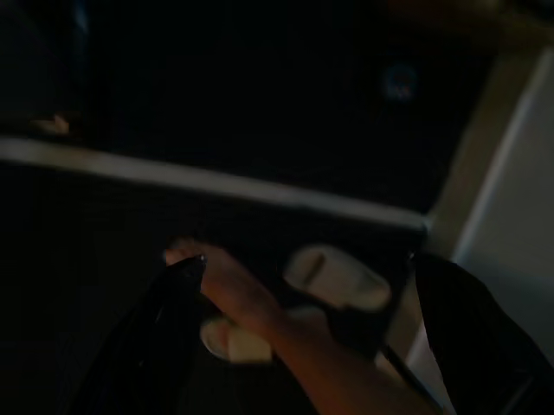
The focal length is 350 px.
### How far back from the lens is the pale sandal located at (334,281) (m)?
It's 0.616 metres away.

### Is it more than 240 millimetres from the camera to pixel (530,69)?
yes

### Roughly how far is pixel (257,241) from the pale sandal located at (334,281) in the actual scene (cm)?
Close to 15.3 centimetres.

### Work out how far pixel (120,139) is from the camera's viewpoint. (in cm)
50.9 centimetres, roughly.

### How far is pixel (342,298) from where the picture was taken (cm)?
Close to 62.3 centimetres.

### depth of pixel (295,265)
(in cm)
It's 61.8 centimetres away.

